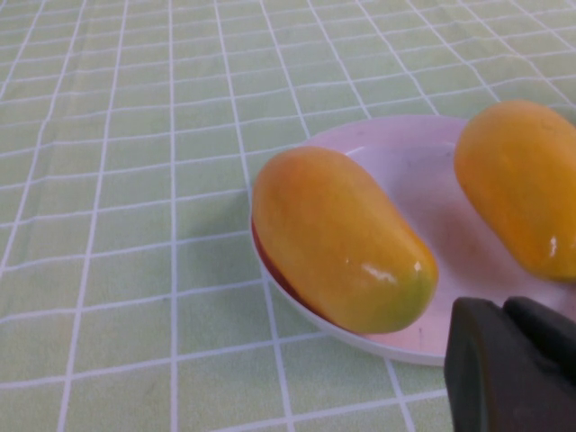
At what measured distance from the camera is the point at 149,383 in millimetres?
242

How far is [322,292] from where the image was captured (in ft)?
0.74

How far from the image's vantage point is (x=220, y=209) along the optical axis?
327mm

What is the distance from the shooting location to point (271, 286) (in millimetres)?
278

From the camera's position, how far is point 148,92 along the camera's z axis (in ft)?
1.44

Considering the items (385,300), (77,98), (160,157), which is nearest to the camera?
(385,300)

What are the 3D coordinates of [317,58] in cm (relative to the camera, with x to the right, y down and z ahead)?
(2.8, -14.0, 46.3)

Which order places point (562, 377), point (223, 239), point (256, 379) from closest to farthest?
point (562, 377) → point (256, 379) → point (223, 239)

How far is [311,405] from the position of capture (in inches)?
8.99

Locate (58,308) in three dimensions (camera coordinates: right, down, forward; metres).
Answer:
(-0.115, 0.043, 0.279)

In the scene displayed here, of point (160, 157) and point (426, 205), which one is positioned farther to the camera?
point (160, 157)

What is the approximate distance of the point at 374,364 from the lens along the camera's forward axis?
0.24 m

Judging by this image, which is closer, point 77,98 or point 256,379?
point 256,379

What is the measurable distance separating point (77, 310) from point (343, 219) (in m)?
0.15

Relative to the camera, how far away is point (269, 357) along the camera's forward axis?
9.73 inches

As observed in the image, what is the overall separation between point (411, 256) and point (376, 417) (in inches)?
2.67

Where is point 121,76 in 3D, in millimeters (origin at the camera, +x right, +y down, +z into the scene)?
(-138, -124, 463)

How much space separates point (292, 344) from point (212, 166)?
0.498 ft

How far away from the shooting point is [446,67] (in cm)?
43.4

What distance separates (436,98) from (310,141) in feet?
0.39

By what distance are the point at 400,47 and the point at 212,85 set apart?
6.43 inches

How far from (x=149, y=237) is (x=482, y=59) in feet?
0.99
